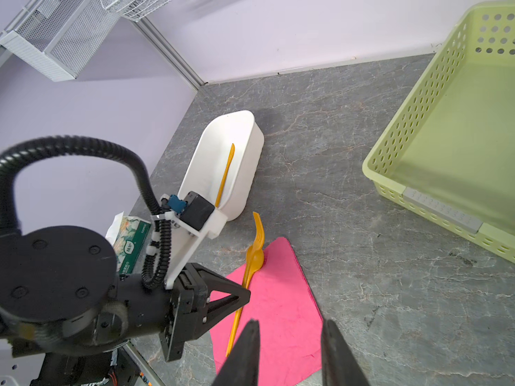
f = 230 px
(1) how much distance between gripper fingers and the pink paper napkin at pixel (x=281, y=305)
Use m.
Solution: approx. 0.304 m
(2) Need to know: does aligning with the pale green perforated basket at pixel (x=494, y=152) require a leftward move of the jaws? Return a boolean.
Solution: false
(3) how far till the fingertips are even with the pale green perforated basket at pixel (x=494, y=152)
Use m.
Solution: approx. 0.250 m
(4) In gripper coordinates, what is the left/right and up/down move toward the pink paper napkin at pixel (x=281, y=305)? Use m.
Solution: left by 0.008 m / down by 0.225 m
